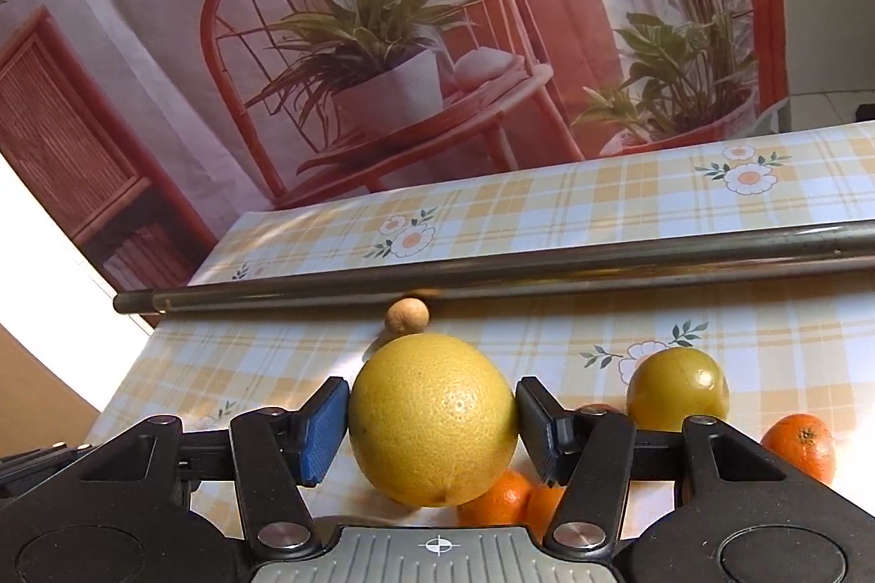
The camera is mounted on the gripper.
For a two-finger grasp, how wide is the large yellow citrus at pixel [432, 418]?
A) 2 centimeters
B) 9 centimeters
C) 1 centimeter
D) 4 centimeters
D) 4 centimeters
The pipe at pixel [590, 264] is how far from the camera?
A) 16 centimeters
B) 27 centimeters
C) 9 centimeters
B) 27 centimeters
Report the depth value at the large yellow citrus at pixel [432, 418].
A) 35 centimeters
B) 20 centimeters
C) 12 centimeters
D) 7 centimeters
C) 12 centimeters
